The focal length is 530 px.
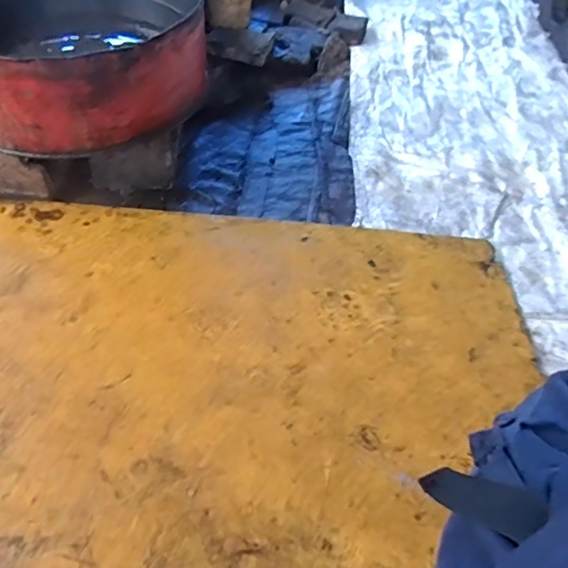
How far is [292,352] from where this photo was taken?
97.0 cm

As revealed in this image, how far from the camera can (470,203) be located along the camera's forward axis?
4.196 ft

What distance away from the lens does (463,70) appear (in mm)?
1618

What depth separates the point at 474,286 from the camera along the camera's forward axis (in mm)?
1102

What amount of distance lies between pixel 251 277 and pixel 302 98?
0.643 m

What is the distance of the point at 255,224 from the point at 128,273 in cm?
28.5

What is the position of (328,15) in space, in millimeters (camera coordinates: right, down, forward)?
(143, -876, 1721)

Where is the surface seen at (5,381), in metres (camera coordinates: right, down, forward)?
(-0.467, 0.163, 0.875)

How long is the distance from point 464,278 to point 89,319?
73.9 cm

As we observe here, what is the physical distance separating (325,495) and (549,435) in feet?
1.625

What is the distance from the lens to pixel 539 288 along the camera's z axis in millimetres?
1148

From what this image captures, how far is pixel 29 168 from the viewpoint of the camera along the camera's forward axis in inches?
41.57

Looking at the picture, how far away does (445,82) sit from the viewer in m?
1.564

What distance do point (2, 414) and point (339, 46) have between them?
4.320 ft

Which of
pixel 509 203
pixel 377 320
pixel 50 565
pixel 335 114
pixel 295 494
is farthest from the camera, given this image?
pixel 335 114

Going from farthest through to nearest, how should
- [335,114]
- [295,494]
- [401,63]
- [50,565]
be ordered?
1. [401,63]
2. [335,114]
3. [295,494]
4. [50,565]

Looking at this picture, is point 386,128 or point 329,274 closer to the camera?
point 329,274

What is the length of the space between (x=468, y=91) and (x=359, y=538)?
4.124 ft

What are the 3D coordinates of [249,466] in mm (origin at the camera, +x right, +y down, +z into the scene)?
(-55, 280, 834)

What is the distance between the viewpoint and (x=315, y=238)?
113.7 centimetres

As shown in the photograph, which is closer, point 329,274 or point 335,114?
point 329,274

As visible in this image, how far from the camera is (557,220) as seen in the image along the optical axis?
1.259 meters

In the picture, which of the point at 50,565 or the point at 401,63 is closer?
the point at 50,565
